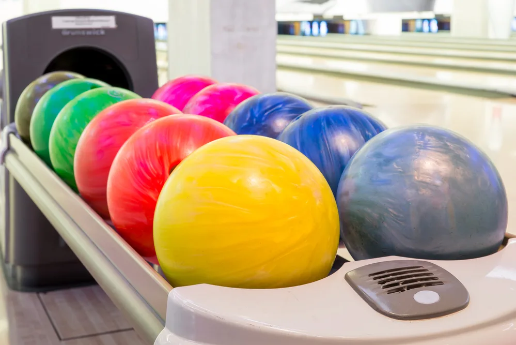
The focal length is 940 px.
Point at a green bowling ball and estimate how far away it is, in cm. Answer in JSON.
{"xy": [77, 124], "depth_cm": 181.6}
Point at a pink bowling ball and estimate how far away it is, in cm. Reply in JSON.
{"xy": [219, 100], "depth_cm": 190.7}
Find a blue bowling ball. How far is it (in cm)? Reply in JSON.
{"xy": [422, 197], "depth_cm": 128.2}
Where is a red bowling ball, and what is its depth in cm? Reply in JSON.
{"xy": [153, 172], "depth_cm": 142.1}
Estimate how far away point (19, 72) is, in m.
2.477
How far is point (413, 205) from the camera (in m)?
1.283
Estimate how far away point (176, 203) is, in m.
1.249
